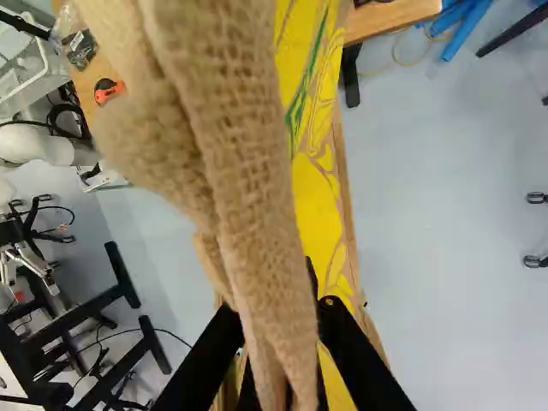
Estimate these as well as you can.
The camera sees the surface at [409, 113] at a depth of 113cm.
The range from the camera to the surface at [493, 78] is 103cm.
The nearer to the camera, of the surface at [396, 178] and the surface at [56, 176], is the surface at [396, 178].
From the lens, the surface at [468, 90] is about 106cm away.
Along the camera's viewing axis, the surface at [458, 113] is 109cm out.
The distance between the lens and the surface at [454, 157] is 114cm.
